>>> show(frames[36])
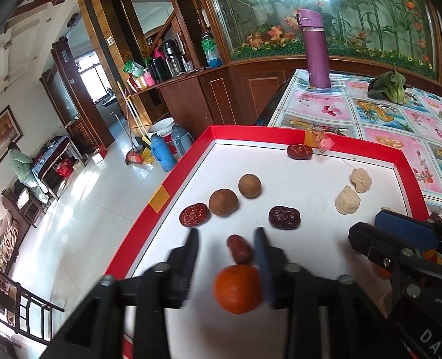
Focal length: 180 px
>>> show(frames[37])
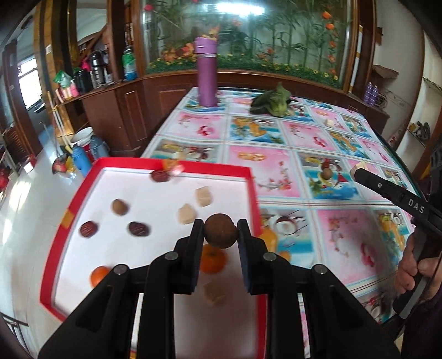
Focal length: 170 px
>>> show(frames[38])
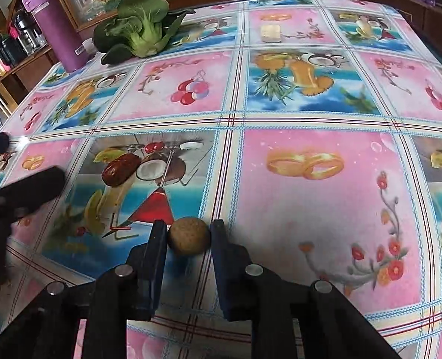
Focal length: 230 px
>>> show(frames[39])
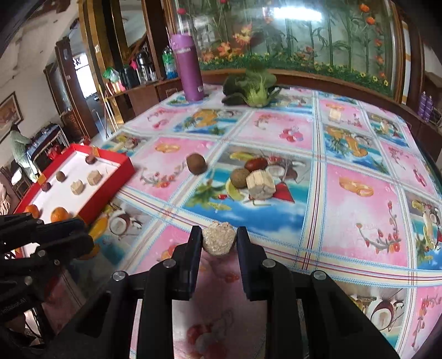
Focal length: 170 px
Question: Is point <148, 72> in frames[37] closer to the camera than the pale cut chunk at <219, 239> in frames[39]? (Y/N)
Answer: N.

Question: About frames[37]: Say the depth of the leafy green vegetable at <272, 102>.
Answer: 41.9 cm.

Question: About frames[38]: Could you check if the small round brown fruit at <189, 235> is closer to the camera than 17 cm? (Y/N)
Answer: Y.

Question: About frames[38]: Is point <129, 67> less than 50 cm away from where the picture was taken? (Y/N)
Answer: Y.

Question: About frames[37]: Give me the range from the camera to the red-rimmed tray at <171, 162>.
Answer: 24.6 cm.

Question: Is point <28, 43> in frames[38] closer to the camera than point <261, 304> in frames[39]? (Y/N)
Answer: N.

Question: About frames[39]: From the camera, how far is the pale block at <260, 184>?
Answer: 15.5 cm.

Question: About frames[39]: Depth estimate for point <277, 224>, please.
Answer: 14.9 cm.

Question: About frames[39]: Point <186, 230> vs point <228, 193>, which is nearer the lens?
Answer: Point <186, 230>.

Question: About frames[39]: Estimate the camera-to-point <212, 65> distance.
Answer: 110.8 cm.

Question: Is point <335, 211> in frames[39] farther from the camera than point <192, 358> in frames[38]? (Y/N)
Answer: Y.

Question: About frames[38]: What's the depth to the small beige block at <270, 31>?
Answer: 24.5 cm.

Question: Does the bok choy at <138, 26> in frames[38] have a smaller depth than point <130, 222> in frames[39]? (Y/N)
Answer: N.

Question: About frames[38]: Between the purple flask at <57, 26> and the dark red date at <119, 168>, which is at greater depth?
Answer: The purple flask.

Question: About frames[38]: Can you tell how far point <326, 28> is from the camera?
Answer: 26.7 cm.

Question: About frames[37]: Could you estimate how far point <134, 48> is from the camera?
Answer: 89.4 cm.

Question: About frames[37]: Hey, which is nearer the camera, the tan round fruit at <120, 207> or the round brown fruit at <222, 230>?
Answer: The round brown fruit.

